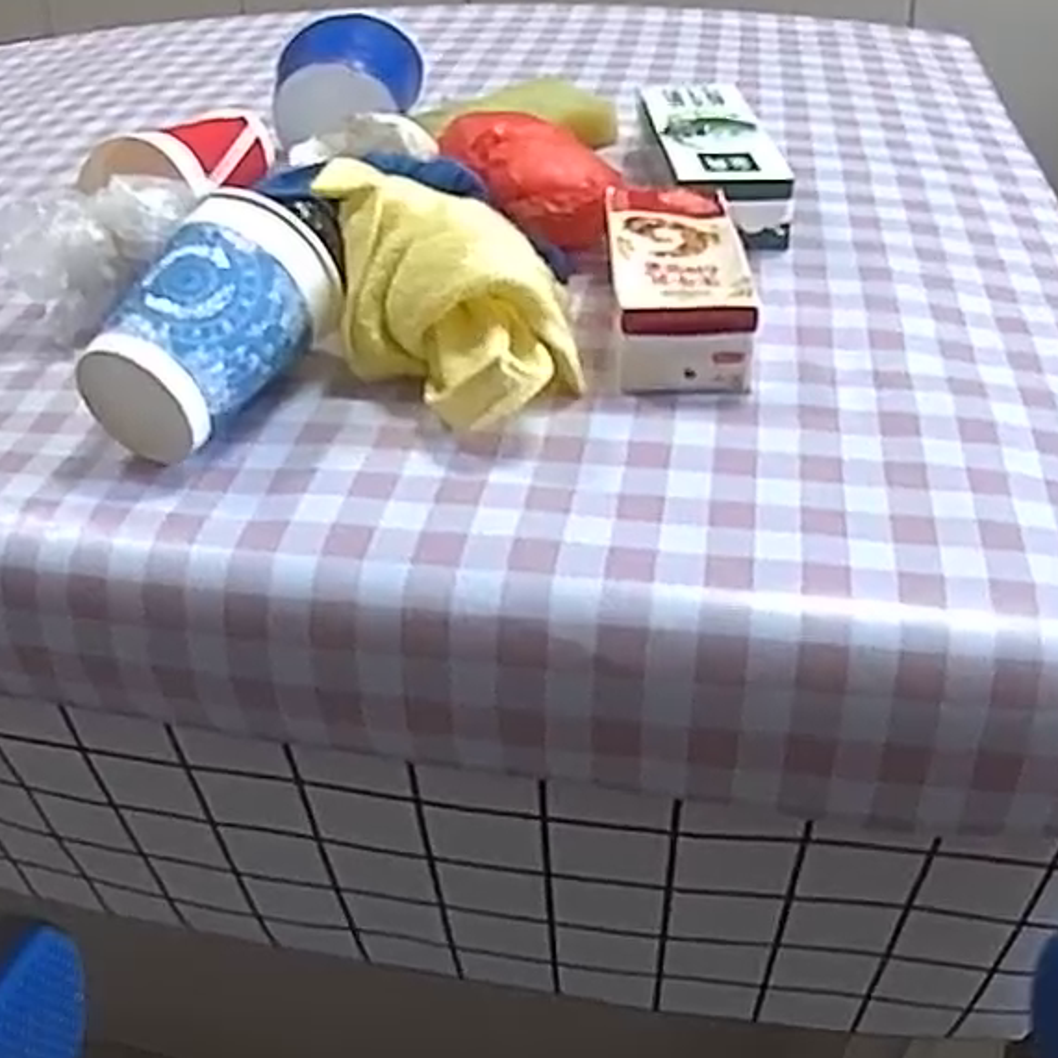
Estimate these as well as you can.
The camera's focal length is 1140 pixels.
(1) Quick one: the yellow cloth near (449, 297) wider than 20 centimetres? Write 1 for yes and 0 for no.
Solution: 0
(2) The blue bowl-like container near (356, 37) is the goal: which vertical direction on screen gets the yellow cloth near (449, 297) there?
Solution: up
(3) which way should the blue bowl-like container near (356, 37) move sideways to be horizontally centered in the image? one word please.
Solution: right
